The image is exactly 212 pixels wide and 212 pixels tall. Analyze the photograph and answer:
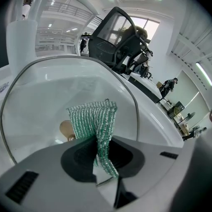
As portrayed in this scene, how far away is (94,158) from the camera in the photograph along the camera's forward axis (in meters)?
0.09

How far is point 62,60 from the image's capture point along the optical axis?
0.454 ft

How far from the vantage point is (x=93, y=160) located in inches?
3.36

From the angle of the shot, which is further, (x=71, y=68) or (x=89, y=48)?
(x=89, y=48)

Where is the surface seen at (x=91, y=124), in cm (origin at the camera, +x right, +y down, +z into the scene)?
(-2.2, 2.8, 9.4)

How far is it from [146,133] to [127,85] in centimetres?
14.9

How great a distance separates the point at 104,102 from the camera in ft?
0.33

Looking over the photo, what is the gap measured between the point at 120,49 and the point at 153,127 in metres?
1.05

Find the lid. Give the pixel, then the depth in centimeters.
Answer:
(51, 95), 11.2 centimeters

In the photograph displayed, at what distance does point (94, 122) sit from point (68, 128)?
0.07 m

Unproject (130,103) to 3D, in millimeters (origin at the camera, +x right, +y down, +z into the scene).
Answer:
(62, -7, 157)

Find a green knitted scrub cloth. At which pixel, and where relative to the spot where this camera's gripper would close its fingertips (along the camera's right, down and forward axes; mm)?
(96, 119), offset (-13, -31, -18)

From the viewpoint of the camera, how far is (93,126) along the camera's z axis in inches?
3.69

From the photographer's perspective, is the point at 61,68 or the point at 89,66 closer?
the point at 61,68

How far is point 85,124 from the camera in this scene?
0.10 m

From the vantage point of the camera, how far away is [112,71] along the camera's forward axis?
120 millimetres

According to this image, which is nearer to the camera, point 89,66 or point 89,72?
point 89,72

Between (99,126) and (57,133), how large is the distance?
0.17 m

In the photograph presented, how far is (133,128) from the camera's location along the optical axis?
0.16 meters
